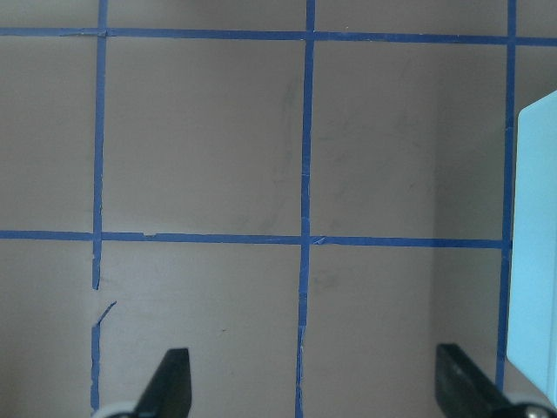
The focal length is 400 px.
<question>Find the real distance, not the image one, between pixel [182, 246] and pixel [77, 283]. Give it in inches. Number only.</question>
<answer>5.2</answer>
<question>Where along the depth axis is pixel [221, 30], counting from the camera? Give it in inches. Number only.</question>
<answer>18.6</answer>
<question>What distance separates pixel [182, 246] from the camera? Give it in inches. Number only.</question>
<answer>18.9</answer>
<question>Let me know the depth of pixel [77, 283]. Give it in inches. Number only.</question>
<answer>18.9</answer>
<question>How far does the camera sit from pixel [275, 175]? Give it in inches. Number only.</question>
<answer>18.8</answer>
